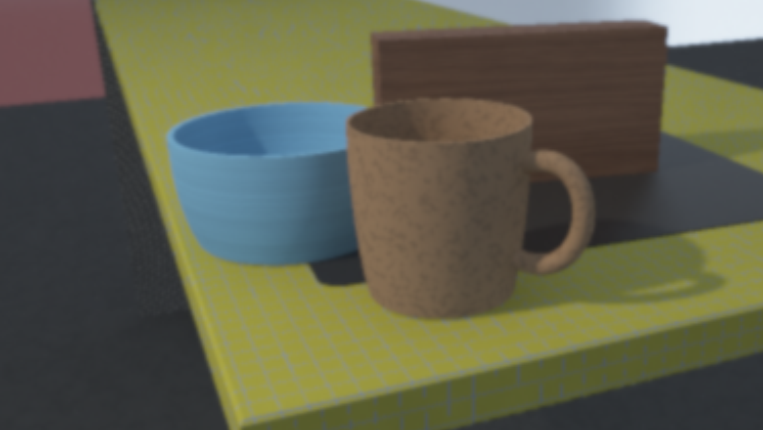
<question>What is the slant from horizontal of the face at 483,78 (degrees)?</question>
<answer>90</answer>
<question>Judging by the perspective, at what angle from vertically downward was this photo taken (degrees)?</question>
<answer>70</answer>
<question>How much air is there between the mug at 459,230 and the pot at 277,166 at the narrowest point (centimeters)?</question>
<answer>1.7</answer>
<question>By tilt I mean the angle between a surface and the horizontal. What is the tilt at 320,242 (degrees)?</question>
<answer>73</answer>
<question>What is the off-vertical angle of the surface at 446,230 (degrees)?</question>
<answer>4</answer>
